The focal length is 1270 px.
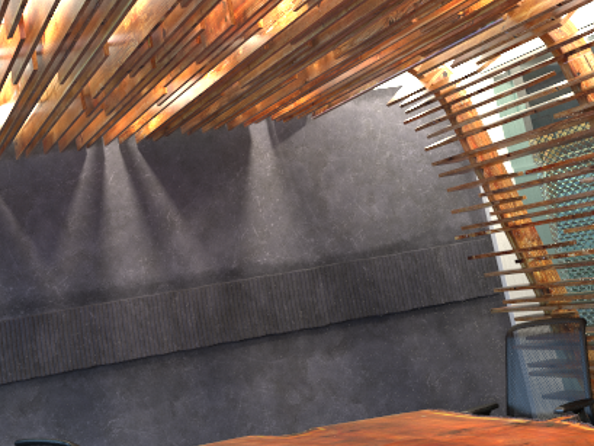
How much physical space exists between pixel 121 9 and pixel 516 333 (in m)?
3.70

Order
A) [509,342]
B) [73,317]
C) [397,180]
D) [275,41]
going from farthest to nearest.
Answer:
[397,180]
[73,317]
[509,342]
[275,41]

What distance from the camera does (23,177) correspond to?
9.96 meters

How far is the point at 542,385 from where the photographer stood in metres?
7.92

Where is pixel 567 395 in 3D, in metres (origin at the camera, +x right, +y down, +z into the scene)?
(1.50, 0.93, 7.78)

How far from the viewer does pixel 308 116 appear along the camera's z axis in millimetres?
10722

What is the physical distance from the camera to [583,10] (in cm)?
945

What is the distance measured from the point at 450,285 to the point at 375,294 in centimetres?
66

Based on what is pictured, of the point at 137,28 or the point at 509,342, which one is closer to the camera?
the point at 137,28

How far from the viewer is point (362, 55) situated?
8.04 metres

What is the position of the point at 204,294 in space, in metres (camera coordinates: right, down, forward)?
(-0.73, 0.55, 10.30)

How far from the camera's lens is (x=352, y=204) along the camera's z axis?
35.3 ft

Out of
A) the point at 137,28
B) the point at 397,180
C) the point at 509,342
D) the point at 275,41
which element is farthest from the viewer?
the point at 397,180

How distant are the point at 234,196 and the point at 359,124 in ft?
4.12

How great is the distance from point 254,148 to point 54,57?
4.56 metres

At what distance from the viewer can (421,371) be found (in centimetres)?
1081

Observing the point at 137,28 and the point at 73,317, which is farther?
the point at 73,317

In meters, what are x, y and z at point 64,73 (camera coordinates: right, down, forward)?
(-1.22, -0.77, 6.69)

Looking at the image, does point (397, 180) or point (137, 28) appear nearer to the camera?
point (137, 28)

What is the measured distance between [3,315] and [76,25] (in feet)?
15.1

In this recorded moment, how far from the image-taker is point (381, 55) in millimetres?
8135

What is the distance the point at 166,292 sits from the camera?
10.2 metres

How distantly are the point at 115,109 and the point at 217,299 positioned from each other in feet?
7.96
